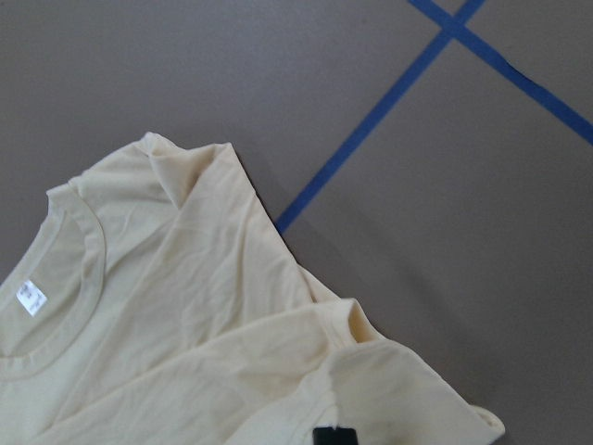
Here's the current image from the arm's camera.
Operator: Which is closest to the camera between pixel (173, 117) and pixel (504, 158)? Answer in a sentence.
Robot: Pixel (504, 158) is closest.
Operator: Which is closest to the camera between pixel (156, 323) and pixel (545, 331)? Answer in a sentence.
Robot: Pixel (545, 331) is closest.
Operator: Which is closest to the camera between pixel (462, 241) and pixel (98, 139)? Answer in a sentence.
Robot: Pixel (462, 241) is closest.
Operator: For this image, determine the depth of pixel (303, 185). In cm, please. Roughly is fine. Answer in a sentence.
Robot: It's about 32 cm away.
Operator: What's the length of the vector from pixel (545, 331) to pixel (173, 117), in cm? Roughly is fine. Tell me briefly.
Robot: Close to 31 cm.
